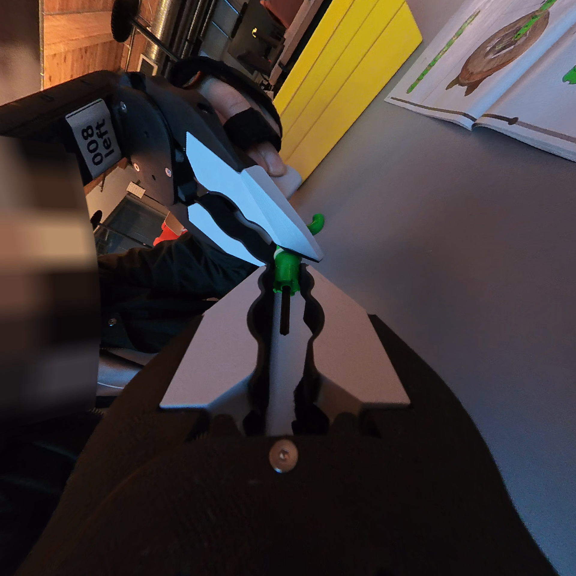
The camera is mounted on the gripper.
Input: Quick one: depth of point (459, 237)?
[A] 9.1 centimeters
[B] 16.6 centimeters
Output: [B] 16.6 centimeters
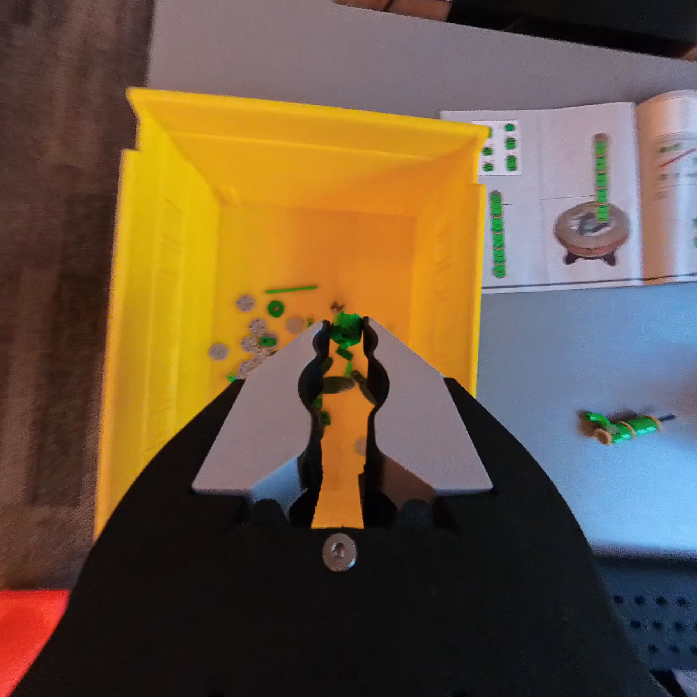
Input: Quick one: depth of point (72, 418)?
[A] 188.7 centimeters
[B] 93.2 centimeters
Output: [B] 93.2 centimeters
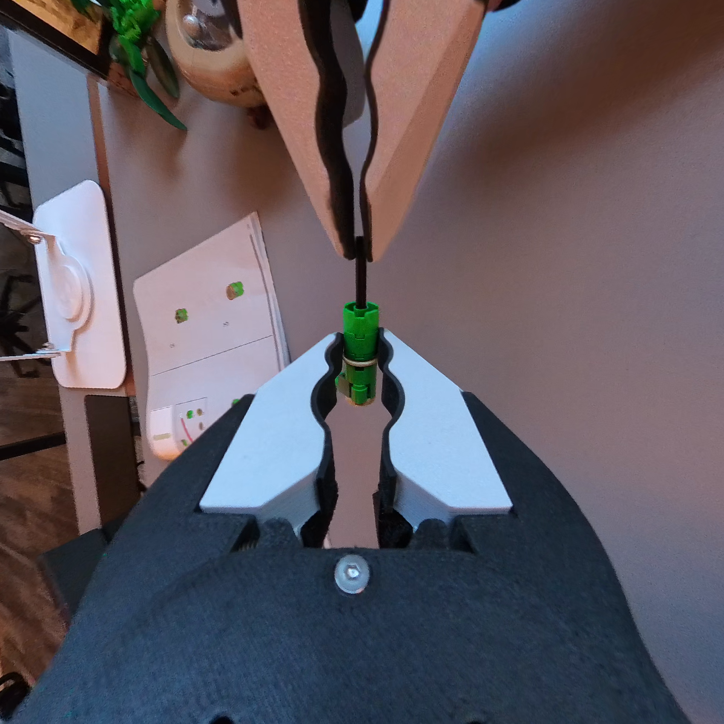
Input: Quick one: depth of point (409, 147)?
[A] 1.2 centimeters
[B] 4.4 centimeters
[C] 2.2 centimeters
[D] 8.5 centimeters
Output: [D] 8.5 centimeters
